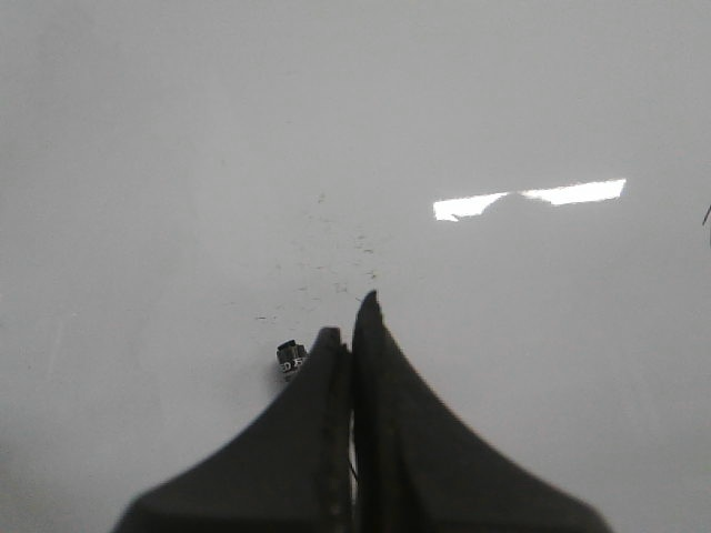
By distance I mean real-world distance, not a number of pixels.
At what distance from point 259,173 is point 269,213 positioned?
30 millimetres

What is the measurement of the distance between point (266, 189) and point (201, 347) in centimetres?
12.3

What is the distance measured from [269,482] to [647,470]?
0.389 metres

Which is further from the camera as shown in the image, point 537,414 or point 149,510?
point 537,414

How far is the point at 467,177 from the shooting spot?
0.384m

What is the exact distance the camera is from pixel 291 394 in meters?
0.093

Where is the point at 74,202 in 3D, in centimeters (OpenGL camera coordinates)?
(-20.8, 2.9, -40.5)

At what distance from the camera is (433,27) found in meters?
0.389

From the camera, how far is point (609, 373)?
37.2 centimetres

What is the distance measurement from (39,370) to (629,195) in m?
0.437

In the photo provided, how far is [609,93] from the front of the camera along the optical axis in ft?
1.237

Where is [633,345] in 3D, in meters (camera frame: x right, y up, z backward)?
(0.187, -0.070, -0.371)

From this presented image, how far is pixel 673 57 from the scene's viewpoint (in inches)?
14.68

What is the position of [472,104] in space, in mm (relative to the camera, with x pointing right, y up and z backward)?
(82, 97, -385)

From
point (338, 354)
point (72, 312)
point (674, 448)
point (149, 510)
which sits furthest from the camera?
point (72, 312)

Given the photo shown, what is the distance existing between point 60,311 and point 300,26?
10.73 inches

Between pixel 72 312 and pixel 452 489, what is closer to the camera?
pixel 452 489

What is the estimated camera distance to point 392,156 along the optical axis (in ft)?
1.276

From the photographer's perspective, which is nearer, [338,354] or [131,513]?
[131,513]

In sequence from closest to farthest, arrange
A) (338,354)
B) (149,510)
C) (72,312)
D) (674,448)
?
1. (149,510)
2. (338,354)
3. (674,448)
4. (72,312)

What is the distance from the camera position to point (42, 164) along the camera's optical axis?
16.07 inches

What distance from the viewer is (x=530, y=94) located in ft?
1.253

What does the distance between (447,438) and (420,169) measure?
32.1 cm
